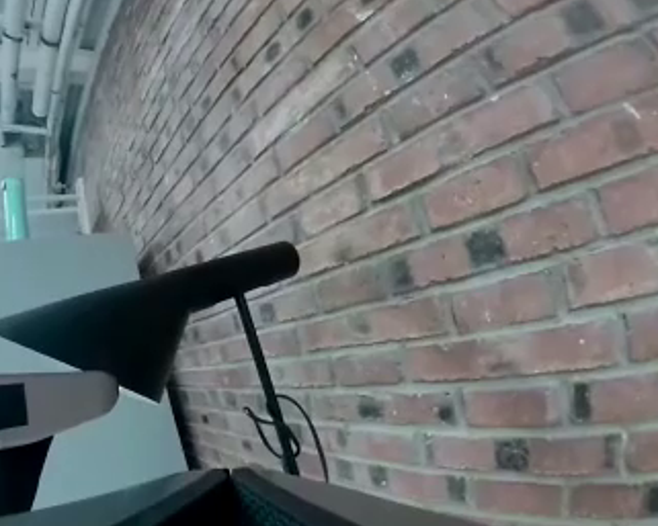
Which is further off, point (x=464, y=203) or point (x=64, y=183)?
Point (x=64, y=183).
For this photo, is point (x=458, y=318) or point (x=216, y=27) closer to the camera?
Point (x=458, y=318).
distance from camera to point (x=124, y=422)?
23.1 inches.
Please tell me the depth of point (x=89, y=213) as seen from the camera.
47.3 inches.
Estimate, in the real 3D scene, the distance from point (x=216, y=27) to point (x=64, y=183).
77.9 inches.
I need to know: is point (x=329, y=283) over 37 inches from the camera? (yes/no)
No.
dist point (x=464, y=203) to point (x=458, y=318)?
4.9 inches.
